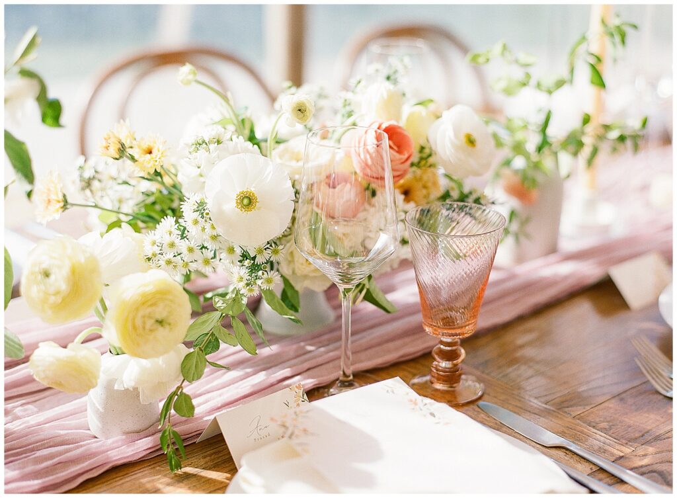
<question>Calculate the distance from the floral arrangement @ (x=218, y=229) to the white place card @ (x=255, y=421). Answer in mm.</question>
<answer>157</answer>
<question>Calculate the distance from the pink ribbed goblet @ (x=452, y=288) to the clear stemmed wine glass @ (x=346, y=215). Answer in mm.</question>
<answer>117</answer>
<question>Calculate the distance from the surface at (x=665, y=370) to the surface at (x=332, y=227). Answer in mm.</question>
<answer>352</answer>
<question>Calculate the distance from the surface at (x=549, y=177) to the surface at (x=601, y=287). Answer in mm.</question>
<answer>137</answer>
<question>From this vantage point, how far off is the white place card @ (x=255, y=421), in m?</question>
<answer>0.814</answer>
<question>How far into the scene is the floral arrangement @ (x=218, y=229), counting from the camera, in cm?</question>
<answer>85.2</answer>
